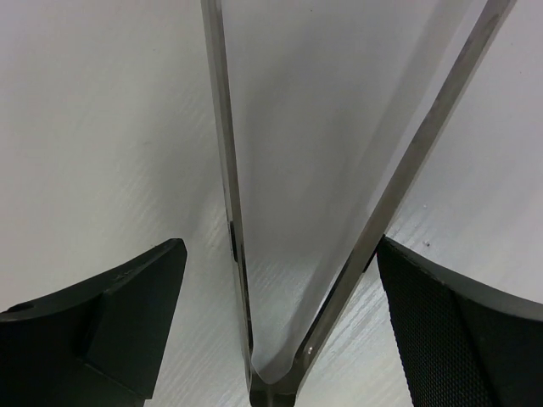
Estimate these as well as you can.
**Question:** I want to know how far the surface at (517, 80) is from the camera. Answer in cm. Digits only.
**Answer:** 13.9

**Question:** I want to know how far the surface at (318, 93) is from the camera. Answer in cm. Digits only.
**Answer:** 14.2

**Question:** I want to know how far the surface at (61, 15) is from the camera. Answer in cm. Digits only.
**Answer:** 13.7

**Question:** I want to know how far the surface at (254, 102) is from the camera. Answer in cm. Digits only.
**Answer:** 14.3

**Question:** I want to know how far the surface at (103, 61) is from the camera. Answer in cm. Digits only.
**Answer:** 14.1

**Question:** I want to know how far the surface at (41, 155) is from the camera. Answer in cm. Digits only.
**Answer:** 15.0

